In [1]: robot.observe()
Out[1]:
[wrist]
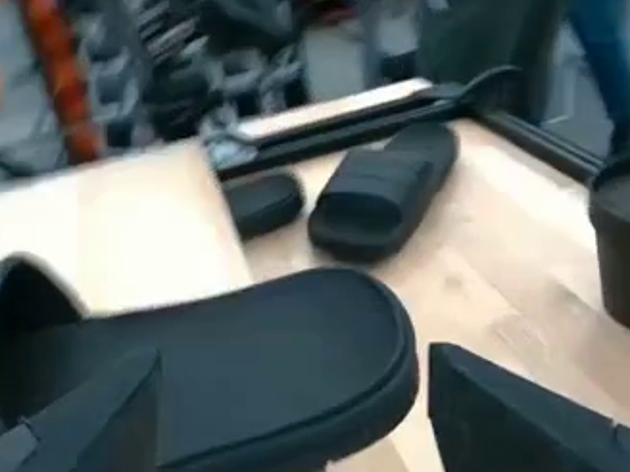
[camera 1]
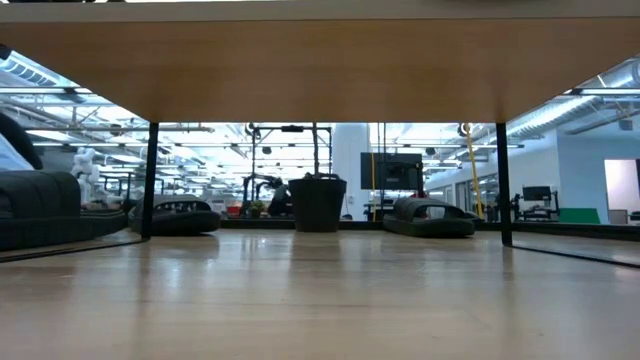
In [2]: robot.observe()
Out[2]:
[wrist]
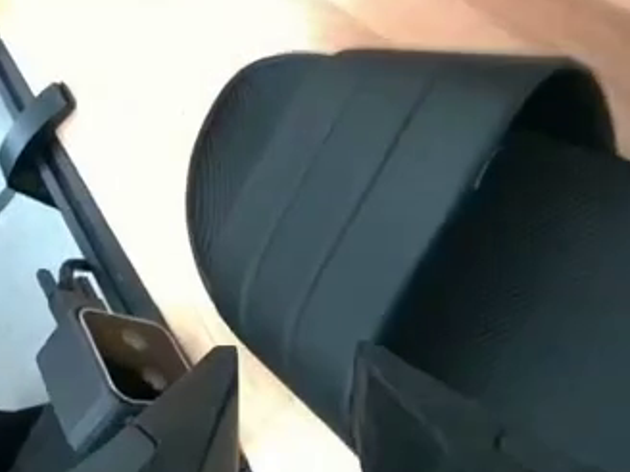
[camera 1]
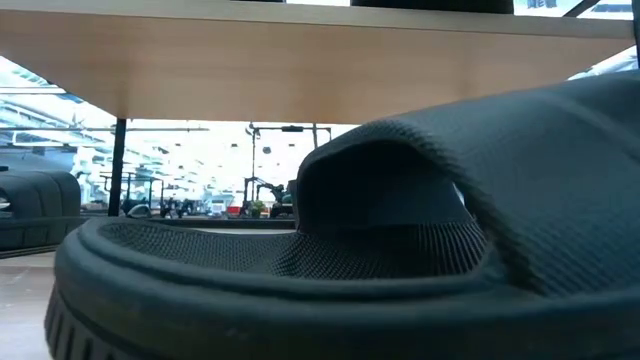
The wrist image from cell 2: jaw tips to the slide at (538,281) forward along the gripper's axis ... 7 cm
